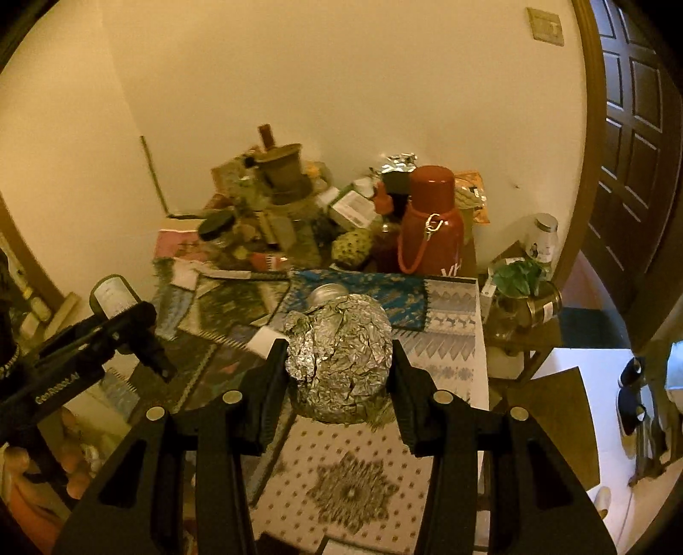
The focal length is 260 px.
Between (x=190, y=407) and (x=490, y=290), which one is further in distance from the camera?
(x=490, y=290)

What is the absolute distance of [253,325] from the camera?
1.477 ft

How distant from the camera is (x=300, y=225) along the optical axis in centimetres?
48.7

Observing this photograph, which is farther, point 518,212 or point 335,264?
point 518,212

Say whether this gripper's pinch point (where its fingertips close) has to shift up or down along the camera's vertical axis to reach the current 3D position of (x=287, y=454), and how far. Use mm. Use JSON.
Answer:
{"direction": "down", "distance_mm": 184}

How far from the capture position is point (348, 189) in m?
0.57

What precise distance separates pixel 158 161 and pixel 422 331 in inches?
42.98

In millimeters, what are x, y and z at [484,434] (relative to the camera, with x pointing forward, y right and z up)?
(62, 47, -47)

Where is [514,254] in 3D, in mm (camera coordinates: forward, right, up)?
(608, 506, 79)

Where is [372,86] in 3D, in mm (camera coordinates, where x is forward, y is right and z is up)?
(478, 88, 452)

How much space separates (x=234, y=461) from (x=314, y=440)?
280 millimetres

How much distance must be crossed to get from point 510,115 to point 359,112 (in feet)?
1.20

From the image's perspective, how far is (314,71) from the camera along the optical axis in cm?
48.1

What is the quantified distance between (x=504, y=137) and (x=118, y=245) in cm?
130.0

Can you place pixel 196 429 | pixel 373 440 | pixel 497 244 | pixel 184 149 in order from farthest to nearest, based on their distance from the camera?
pixel 184 149
pixel 497 244
pixel 373 440
pixel 196 429

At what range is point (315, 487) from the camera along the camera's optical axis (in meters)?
0.24

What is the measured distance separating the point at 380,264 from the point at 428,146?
34.2cm

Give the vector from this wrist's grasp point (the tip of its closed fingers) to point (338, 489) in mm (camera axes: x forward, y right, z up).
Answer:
(106, 4, -203)

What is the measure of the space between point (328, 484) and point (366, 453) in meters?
0.06

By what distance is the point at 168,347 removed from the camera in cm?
46.5

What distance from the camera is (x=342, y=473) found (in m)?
0.25

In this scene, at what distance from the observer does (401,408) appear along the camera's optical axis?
84 millimetres

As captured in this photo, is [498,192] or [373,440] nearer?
[373,440]

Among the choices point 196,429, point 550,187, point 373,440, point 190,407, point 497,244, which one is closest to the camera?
point 196,429

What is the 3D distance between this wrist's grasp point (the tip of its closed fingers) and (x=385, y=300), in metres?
0.29

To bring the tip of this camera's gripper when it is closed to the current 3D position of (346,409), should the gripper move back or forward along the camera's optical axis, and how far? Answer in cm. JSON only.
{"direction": "back", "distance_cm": 3.7}

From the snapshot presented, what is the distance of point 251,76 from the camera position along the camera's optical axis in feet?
1.69
